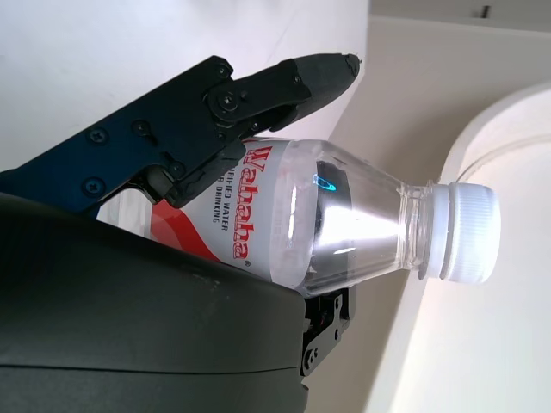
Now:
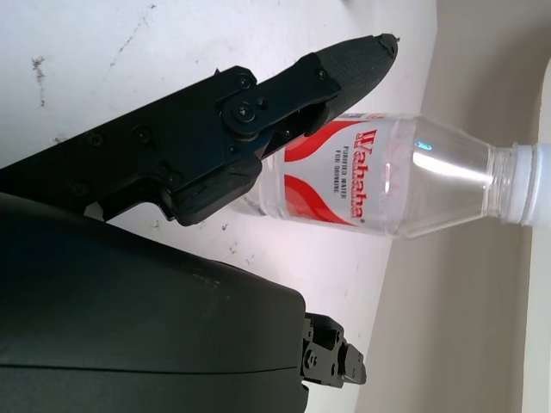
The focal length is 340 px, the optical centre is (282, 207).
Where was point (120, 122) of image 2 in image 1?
on the gripper
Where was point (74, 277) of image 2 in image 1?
on the gripper
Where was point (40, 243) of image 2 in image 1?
on the gripper
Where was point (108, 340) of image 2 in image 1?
on the gripper
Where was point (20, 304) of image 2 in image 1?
on the gripper
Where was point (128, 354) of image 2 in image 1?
on the gripper
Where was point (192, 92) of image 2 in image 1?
on the gripper
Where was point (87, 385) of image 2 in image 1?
on the gripper
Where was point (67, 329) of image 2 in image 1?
on the gripper
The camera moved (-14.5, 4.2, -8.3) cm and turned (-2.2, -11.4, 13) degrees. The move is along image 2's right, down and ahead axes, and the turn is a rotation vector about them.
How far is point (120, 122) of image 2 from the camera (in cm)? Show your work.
In image 1: it moves with the camera, so can't triangulate
Estimated depth ≈ 6.9 cm
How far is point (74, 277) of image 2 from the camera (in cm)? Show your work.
In image 1: it moves with the camera, so can't triangulate
Estimated depth ≈ 5.1 cm
